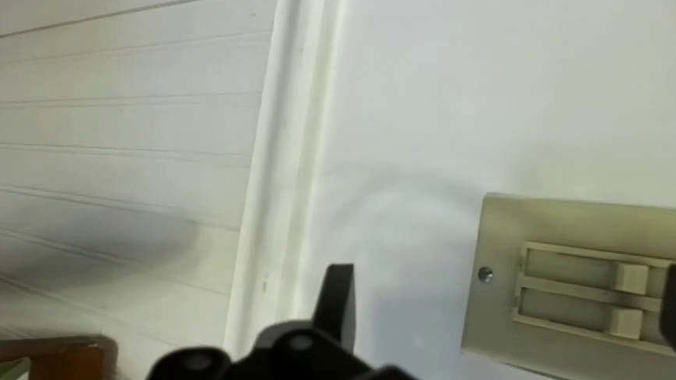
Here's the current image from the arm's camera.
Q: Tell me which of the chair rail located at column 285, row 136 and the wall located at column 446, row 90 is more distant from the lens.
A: the chair rail
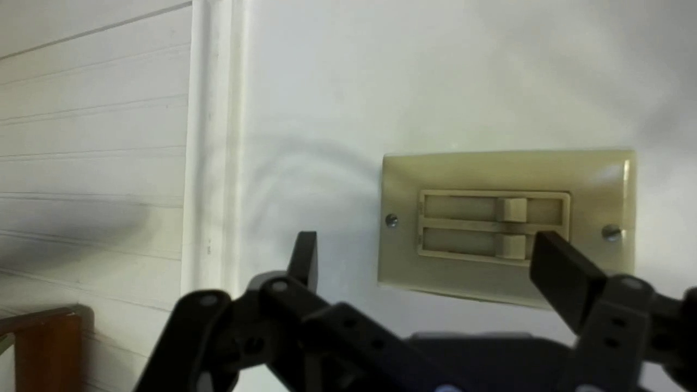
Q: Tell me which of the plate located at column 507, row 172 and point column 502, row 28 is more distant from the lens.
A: point column 502, row 28
